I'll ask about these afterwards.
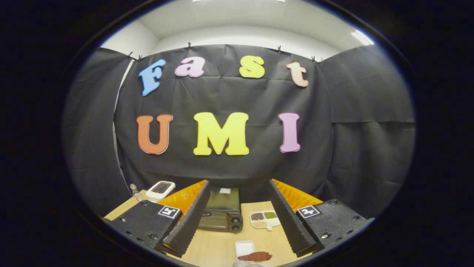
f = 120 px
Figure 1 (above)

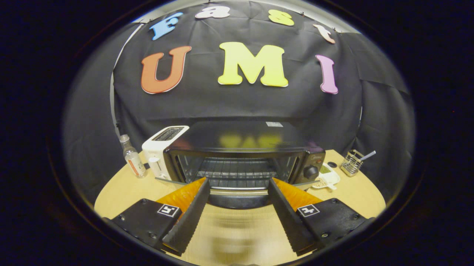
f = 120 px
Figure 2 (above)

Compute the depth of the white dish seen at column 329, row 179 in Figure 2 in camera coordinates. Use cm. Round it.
By my estimate, the white dish seen at column 329, row 179 in Figure 2 is 32cm from the camera.
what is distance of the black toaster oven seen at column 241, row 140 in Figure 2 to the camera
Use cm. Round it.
By my estimate, the black toaster oven seen at column 241, row 140 in Figure 2 is 25cm from the camera.
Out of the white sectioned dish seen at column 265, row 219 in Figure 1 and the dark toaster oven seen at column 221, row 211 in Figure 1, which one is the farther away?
Between the white sectioned dish seen at column 265, row 219 in Figure 1 and the dark toaster oven seen at column 221, row 211 in Figure 1, the more distant from the lens is the white sectioned dish.
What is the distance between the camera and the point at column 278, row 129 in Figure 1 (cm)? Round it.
Relative to the camera, the point at column 278, row 129 in Figure 1 sits at a depth of 75cm.
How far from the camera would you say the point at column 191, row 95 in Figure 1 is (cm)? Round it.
The range from the camera to the point at column 191, row 95 in Figure 1 is 71cm.
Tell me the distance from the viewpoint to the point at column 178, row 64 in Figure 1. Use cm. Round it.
The estimated depth of the point at column 178, row 64 in Figure 1 from the camera is 67cm.
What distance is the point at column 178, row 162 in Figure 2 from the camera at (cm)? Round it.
By my estimate, the point at column 178, row 162 in Figure 2 is 22cm from the camera.
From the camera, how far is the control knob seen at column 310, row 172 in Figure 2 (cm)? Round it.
By my estimate, the control knob seen at column 310, row 172 in Figure 2 is 21cm from the camera.
